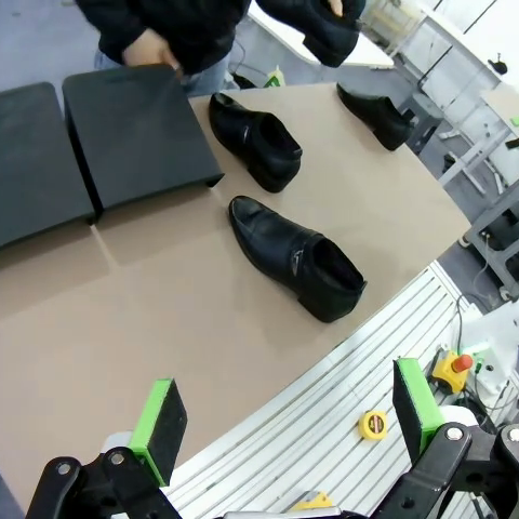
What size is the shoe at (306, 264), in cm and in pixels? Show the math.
True span ≈ 27.4 cm
Edges: (231, 202), (355, 305)
Span in the image = sqrt((355 - 231)^2 + (305 - 202)^2) = 161 px
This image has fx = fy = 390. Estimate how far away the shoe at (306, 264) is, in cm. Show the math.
Distance = focal length * true span / span in the image = 390 * 27.4 / 161 = 66.4 cm
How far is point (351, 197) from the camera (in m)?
0.86
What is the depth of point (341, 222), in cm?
80.4
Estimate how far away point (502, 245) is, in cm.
252.8
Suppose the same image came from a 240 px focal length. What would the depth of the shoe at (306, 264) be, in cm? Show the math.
Distance = focal length * true span / span in the image = 240 * 27.4 / 161 = 40.8 cm
